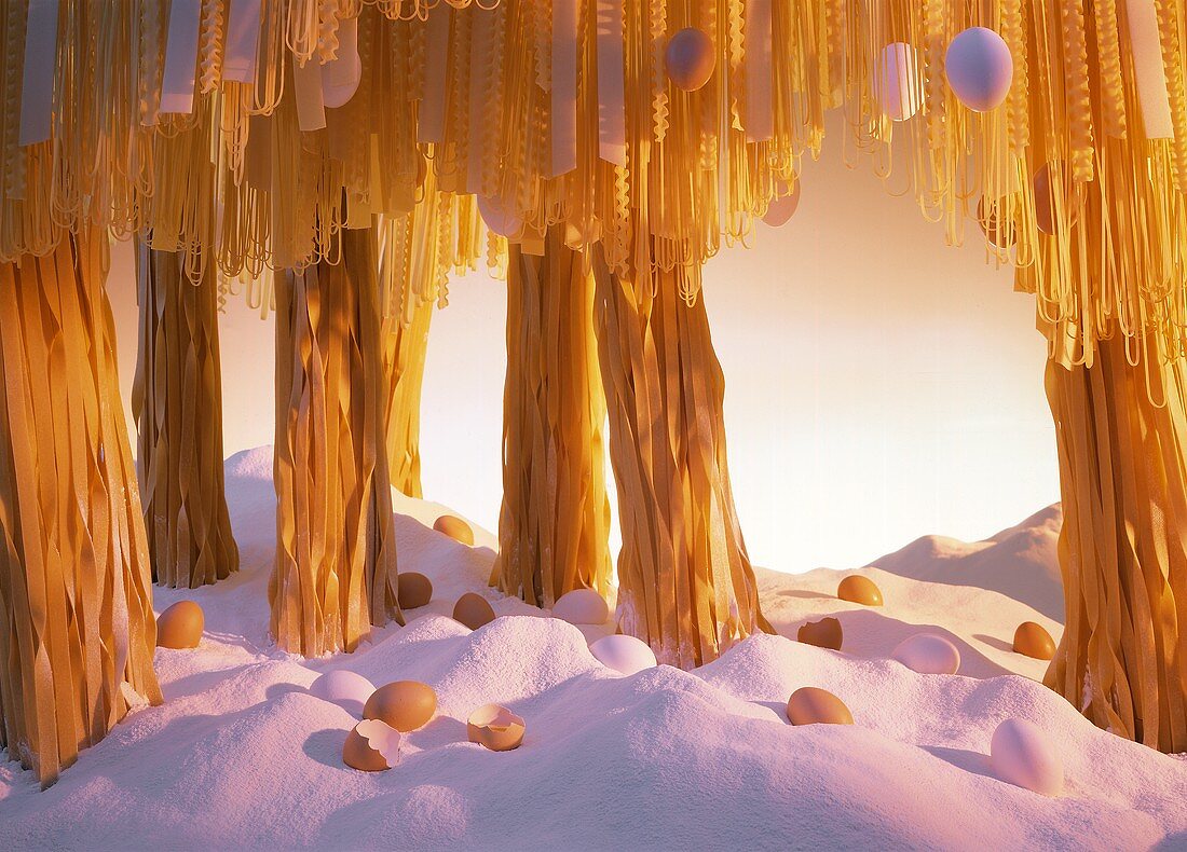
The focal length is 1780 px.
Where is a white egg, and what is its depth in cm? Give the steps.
Location: (980, 68)
Edges: (972, 26), (986, 111)
Span in pixels = √((986 − 972)² + (111 − 26)²) = 86 px
True span ≈ 5.7 cm
Distance from the camera = focal length × true span ÷ span in pixels = 1780 × 5.7 ÷ 86 = 118.0 cm
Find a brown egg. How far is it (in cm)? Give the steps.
Location: (403, 705)
Edges: (364, 708), (436, 702)
Span in pixels = √((436 − 364)² + (708 − 702)²) = 72 px
True span ≈ 5.2 cm
Distance from the camera = focal length × true span ÷ span in pixels = 1780 × 5.2 ÷ 72 = 128.6 cm
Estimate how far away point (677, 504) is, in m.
1.49
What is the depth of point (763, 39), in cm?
129.6
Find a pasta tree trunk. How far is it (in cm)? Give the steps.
Location: (332, 457)
Edges: (325, 653), (343, 229)
Span in pixels = √((343 − 325)² + (653 − 229)²) = 424 px
True span ≈ 37.4 cm
Distance from the camera = focal length × true span ÷ span in pixels = 1780 × 37.4 ÷ 424 = 157.0 cm
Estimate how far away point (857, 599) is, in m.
1.79
